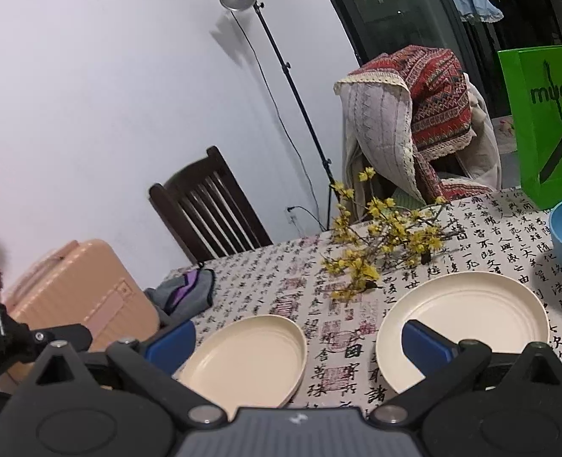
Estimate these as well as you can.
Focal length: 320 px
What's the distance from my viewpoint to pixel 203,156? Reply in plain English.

Its depth is about 120.0 cm.

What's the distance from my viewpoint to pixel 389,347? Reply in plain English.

Its depth is about 33.8 cm.

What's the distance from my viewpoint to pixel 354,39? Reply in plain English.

Its depth is about 162.0 cm.

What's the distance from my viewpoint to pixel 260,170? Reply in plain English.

Its depth is about 159.9 cm.

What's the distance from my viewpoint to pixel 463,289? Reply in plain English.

Its depth is about 35.8 cm.

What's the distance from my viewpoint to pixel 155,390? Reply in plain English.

Its depth is about 6.2 cm.

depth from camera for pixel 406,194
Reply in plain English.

Maybe 102.2 cm.

